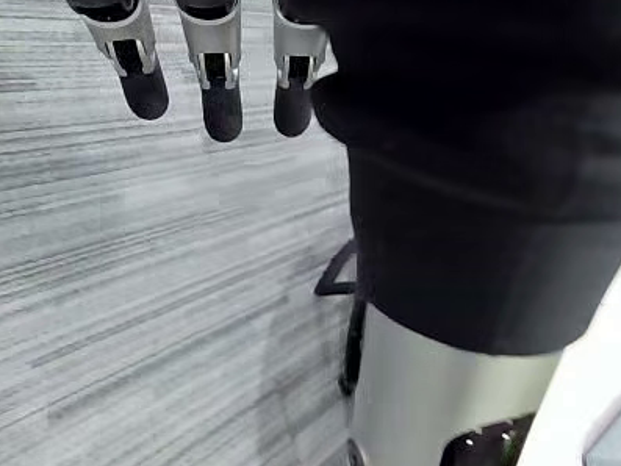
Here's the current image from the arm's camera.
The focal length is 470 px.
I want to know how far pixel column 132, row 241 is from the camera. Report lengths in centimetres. Maybe 68.2 centimetres.
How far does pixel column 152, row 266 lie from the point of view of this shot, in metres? Roughly 0.700 metres.
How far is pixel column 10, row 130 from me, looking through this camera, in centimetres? The depth is 58.7 centimetres.
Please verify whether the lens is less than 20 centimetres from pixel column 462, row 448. Yes
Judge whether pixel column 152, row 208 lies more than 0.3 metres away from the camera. Yes
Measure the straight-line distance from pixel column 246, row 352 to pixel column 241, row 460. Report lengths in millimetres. Approximately 161 millimetres.
